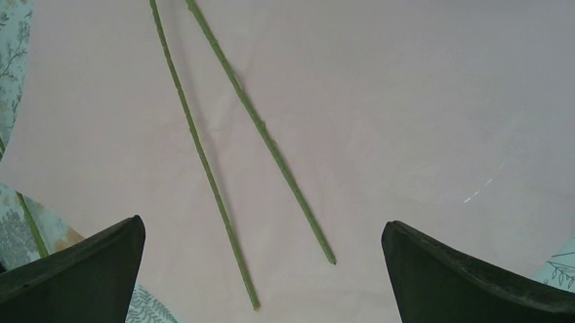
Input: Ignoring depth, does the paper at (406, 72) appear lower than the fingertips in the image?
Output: No.
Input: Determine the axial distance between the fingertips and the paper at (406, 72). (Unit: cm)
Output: 14.7 cm.
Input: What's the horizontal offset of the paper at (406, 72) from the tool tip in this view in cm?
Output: Right 9.9 cm.
